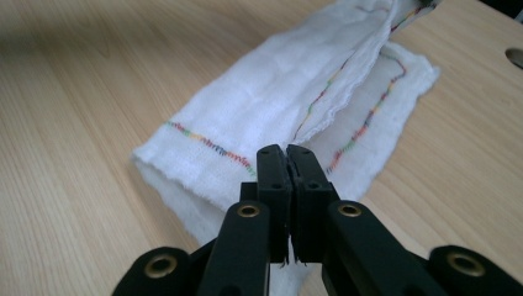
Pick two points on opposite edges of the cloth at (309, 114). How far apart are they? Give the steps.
True size ≈ 15.4 cm
Edge pixels: (257, 48), (367, 187)
Size in the image = √((367 - 257)² + (187 - 48)²) = 177 px
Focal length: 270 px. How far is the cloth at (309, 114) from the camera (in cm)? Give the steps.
Depth = focal length · true size / size in the image = 270 · 15.4 / 177 = 23.5 cm
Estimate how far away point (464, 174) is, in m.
0.212
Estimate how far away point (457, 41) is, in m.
0.320
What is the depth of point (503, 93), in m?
0.275
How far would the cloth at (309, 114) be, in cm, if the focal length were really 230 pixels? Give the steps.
Depth = focal length · true size / size in the image = 230 · 15.4 / 177 = 20.0 cm
